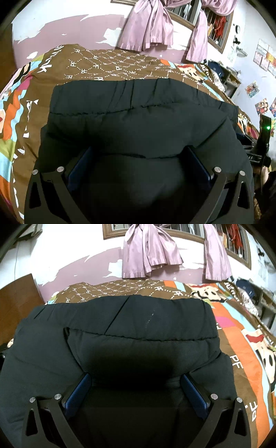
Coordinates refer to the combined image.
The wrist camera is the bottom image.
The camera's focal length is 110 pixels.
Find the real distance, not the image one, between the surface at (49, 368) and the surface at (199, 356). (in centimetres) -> 20.1
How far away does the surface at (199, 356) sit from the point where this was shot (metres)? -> 0.101
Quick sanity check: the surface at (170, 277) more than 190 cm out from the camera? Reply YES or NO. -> NO
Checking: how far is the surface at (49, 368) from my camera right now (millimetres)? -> 116
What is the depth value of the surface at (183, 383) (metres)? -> 0.099
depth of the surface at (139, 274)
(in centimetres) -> 68.3
